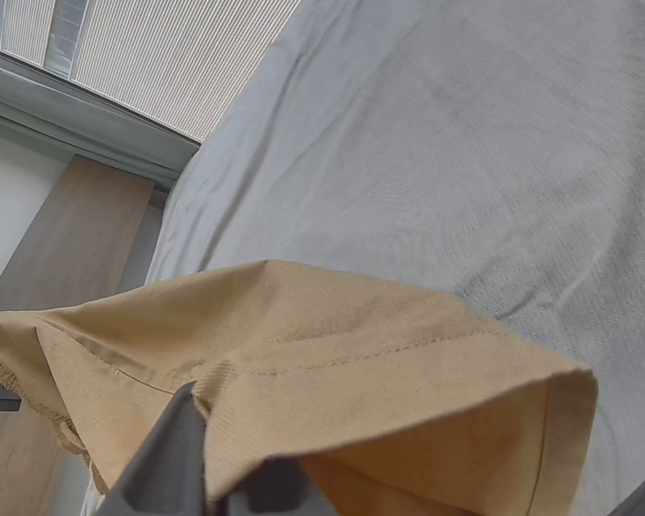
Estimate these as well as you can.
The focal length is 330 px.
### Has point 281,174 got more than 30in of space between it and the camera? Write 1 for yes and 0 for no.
0

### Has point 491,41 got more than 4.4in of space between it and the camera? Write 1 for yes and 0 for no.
1

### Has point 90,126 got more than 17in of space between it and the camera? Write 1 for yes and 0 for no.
1

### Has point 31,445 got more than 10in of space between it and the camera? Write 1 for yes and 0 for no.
1

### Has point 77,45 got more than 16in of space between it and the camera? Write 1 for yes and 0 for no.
1

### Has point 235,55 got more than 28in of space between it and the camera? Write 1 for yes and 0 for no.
1

